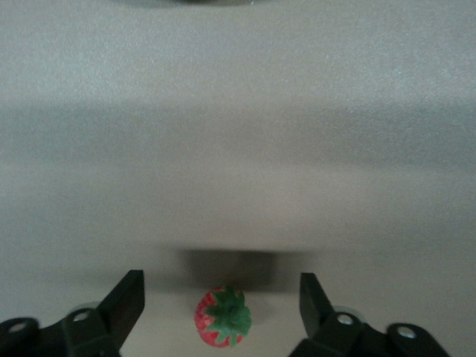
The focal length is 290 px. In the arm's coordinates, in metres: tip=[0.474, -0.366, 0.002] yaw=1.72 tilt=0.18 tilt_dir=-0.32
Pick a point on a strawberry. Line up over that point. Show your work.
Strawberry: at (222, 318)
Where the gripper would land: (222, 290)
Error right in the image: about 0.001 m
Error up in the image: about -0.010 m
Image right, in the arm's axes = (cos(yaw), sin(yaw)) = (cos(1.72), sin(1.72)) = (-0.149, 0.989)
Image up, in the arm's axes = (-sin(yaw), cos(yaw)) = (-0.989, -0.149)
Move = error right * image right + error up * image up = 0.001 * (-0.149, 0.989) + (-0.010) * (-0.989, -0.149) = (0.010, 0.002) m
Goal = tip + move = (0.474, -0.366) + (0.010, 0.002) = (0.484, -0.364) m
Distance to move = sqrt(0.010^2 + 0.002^2) = 0.010 m
Already lined up (within 0.02 m)? 0.010 < 0.02, so yes
